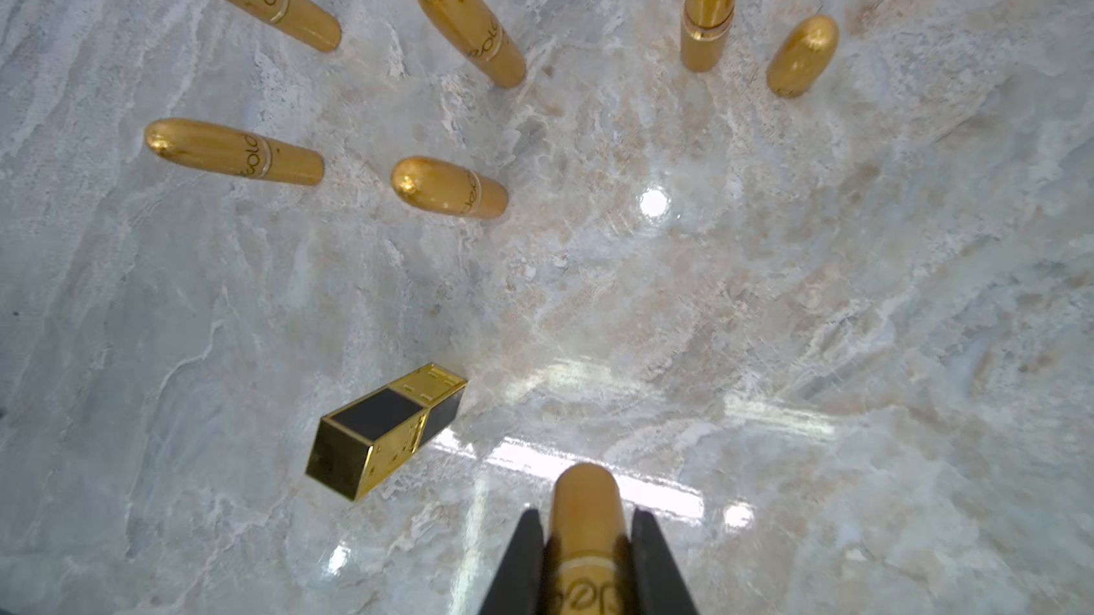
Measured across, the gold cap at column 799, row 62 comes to 1.7 centimetres.
